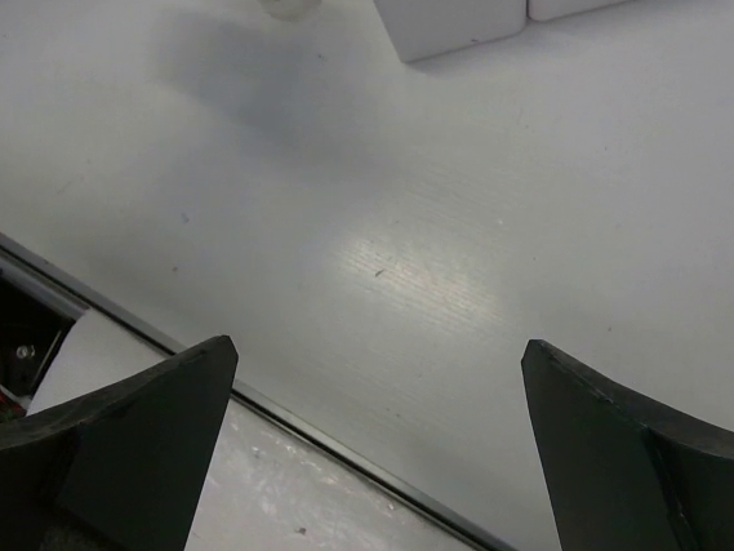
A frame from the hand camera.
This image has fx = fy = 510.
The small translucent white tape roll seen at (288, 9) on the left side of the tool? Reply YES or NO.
YES
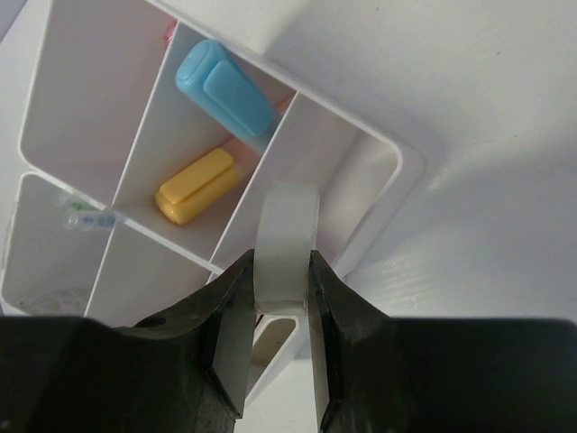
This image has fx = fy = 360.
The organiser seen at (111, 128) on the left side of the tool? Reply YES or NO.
YES
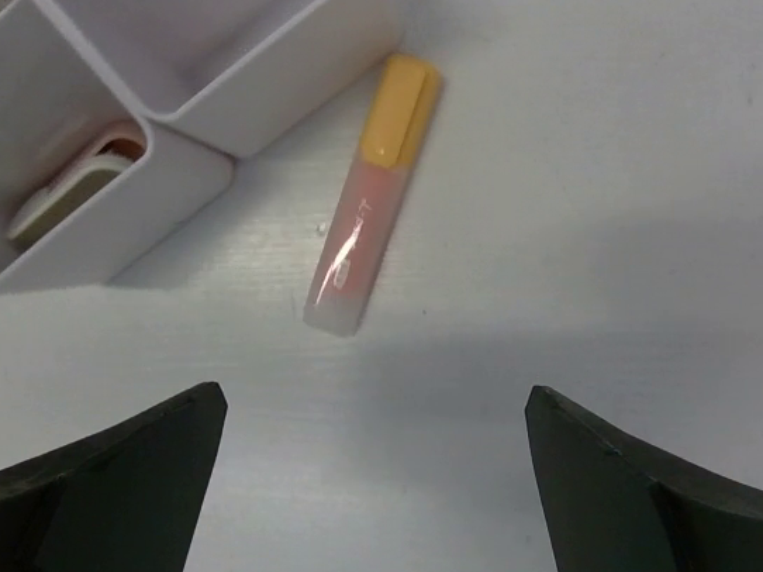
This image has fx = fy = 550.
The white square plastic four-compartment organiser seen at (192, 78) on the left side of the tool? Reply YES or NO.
YES
